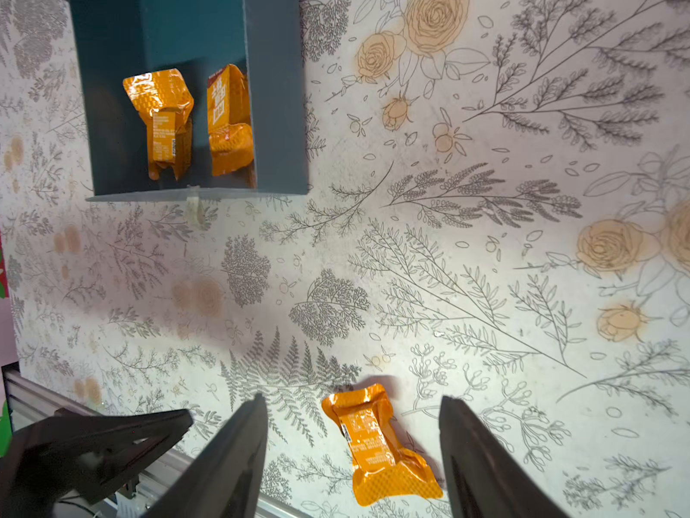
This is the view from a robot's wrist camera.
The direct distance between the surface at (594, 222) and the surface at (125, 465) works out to 31.6 centimetres.
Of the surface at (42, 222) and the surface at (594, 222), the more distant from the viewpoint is the surface at (42, 222).
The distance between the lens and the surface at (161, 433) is 19.3 centimetres.
